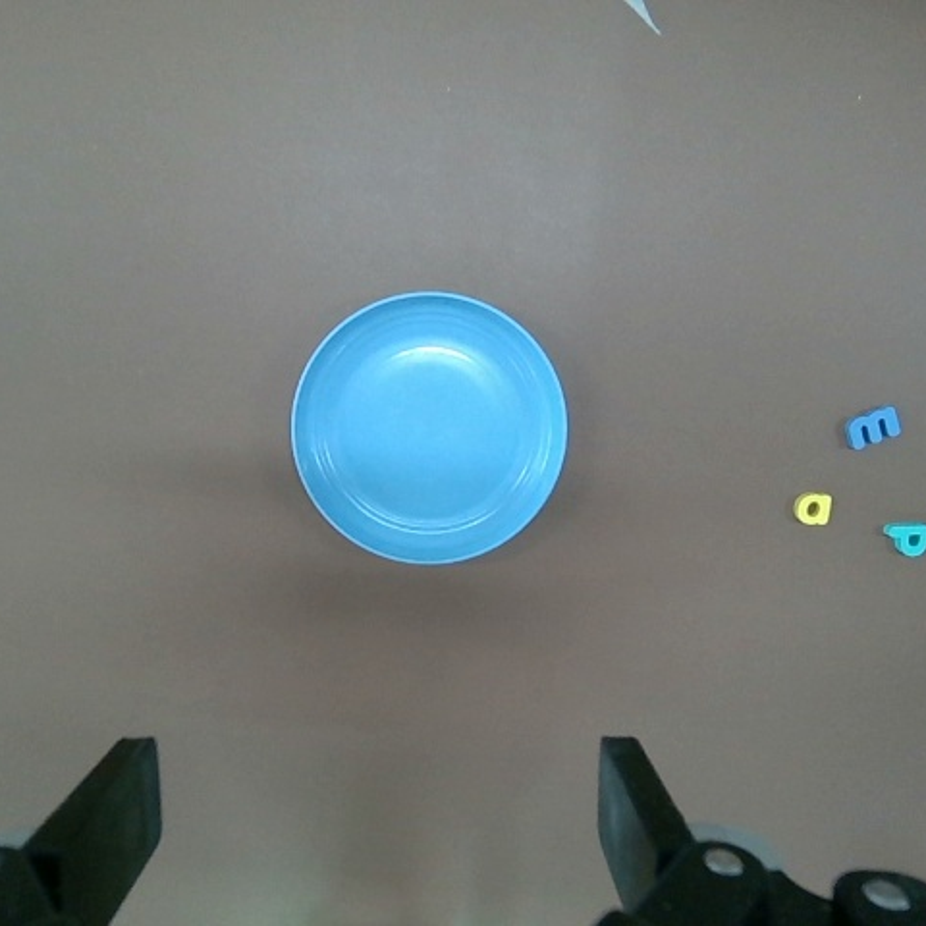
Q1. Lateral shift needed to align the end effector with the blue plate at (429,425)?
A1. 0.4 inches right.

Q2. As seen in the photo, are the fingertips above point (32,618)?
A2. No.

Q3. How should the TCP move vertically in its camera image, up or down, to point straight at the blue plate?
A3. Up.

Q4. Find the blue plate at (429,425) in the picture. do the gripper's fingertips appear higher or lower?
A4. Lower.

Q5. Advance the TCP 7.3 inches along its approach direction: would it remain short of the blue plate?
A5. Yes.

